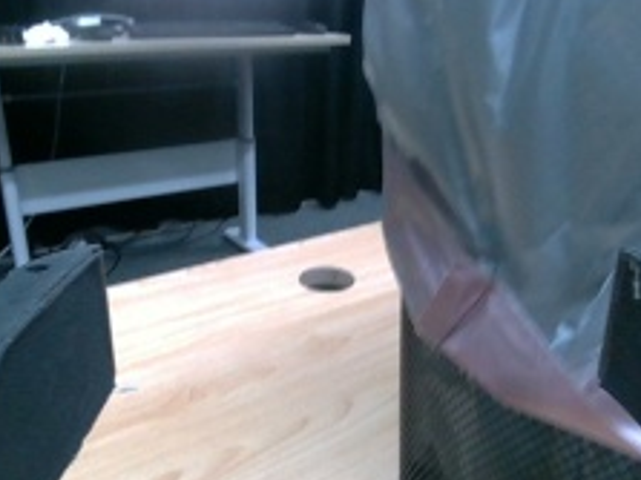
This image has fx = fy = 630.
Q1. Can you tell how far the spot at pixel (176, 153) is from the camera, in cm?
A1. Roughly 198.0 cm

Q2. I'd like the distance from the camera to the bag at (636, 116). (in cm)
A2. Roughly 12.7 cm

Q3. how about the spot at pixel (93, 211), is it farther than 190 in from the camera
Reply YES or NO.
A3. NO

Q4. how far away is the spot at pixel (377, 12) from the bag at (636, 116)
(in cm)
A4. Roughly 8.1 cm

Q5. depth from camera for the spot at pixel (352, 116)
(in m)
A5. Roughly 2.469 m

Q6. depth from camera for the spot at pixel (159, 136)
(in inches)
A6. Roughly 79.6 in

